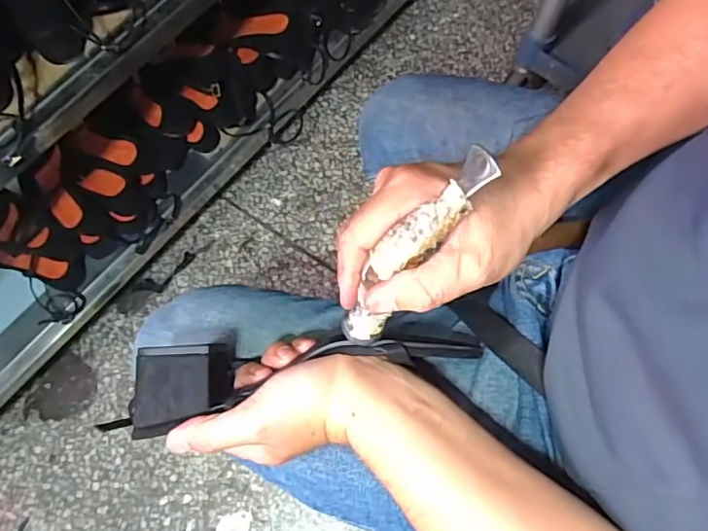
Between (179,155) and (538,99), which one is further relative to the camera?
(179,155)

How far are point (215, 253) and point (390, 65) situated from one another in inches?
21.22

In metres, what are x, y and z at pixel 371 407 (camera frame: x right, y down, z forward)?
(0.010, 0.083, 0.330)

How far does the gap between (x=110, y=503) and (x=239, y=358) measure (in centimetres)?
65.9

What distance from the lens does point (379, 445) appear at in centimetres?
32.1

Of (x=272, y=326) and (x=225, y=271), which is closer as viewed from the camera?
(x=272, y=326)

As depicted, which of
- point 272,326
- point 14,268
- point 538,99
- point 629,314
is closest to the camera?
point 629,314

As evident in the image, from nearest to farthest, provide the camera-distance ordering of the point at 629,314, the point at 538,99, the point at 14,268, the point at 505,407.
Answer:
the point at 629,314
the point at 505,407
the point at 538,99
the point at 14,268

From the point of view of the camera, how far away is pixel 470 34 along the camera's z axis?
1.214m

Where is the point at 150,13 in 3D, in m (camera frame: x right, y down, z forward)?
(-0.235, -0.291, 0.651)

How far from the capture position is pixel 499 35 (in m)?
1.209

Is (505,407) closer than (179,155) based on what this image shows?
Yes

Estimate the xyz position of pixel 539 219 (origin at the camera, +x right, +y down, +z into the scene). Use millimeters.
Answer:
(106, -26, 322)

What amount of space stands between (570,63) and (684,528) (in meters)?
0.897

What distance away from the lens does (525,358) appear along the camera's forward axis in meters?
0.402

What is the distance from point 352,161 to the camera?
1119mm

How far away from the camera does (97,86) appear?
24.49 inches

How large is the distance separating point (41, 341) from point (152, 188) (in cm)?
29.1

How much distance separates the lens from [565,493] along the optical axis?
311mm

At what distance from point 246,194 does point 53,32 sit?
21.64 inches

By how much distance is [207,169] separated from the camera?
0.971 m

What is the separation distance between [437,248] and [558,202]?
80 mm

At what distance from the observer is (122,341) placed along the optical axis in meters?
1.008
